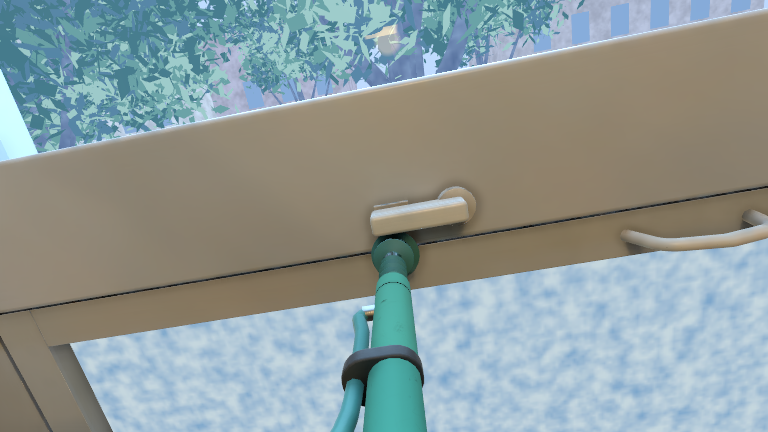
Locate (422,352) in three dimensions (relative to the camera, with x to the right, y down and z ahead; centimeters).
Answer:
(3.3, 11.7, 29.1)

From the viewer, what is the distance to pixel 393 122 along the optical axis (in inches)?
8.60

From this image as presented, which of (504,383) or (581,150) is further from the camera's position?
(504,383)

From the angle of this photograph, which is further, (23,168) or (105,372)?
(105,372)

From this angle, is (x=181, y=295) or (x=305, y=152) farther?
(x=181, y=295)

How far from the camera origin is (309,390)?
0.304 m

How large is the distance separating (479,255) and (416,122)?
0.107 m

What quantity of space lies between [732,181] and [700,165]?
25 millimetres

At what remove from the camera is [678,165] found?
0.727ft

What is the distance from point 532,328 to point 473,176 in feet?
0.483

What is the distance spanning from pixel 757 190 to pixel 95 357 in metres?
0.535

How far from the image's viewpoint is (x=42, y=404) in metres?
0.295

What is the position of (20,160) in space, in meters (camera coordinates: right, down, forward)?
(-0.247, -0.038, 0.231)

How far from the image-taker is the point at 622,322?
0.917 feet

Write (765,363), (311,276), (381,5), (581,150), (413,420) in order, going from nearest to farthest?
(413,420) → (581,150) → (311,276) → (765,363) → (381,5)

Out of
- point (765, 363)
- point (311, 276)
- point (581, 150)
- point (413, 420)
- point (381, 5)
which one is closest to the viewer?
point (413, 420)

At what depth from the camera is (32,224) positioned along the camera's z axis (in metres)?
0.242

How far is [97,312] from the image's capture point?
0.884ft

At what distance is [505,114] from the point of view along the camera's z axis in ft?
0.708

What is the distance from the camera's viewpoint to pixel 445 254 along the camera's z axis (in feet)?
0.820

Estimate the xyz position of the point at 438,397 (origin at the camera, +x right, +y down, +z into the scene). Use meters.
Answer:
(0.049, 0.162, 0.303)

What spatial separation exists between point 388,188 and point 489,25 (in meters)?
11.980

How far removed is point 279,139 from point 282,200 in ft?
0.135
